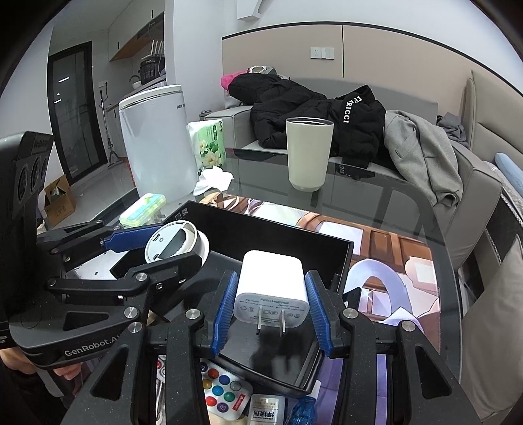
Question: Sweeping your eyes left to right across the picture, which one do you see second, the white charger plug @ [271, 288] or the lid @ [177, 244]?
Answer: The white charger plug

Question: If this picture were rotated 180 degrees, would the white charger plug @ [271, 288] end up to the left or right of the lid @ [177, 244]?
Answer: Left

Question: A scanner reads this picture one horizontal line at a time, beginning with the bottom line. Which of the lid @ [177, 244] or the remote @ [222, 391] does it reach first?
Answer: The remote

